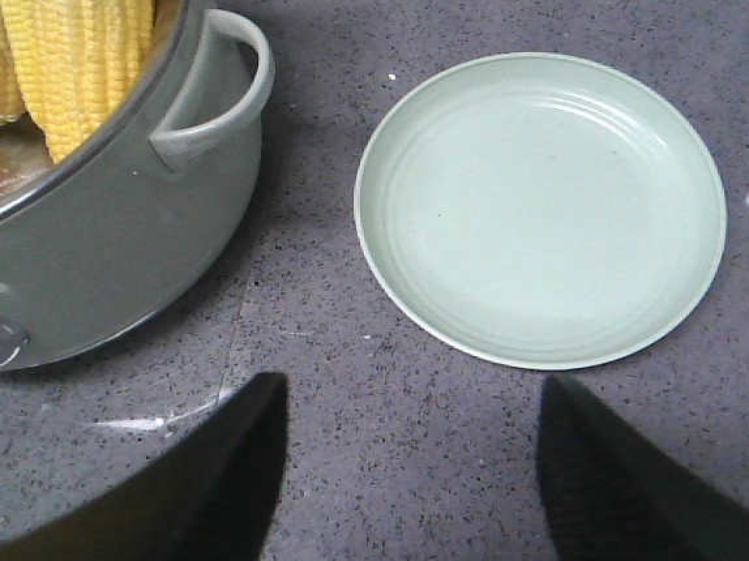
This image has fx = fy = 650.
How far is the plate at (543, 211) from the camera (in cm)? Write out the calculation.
Physical span ≈ 19.2 cm
Opposite edges: (354, 211), (724, 211)
Span in pixels = 724 - 354 = 370 px
Distance = focal length · physical span / span in pixels = 650 · 19.2 / 370 = 33.7 cm
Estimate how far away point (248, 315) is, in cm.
35.2
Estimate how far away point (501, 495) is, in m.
0.308
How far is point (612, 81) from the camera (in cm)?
38.1
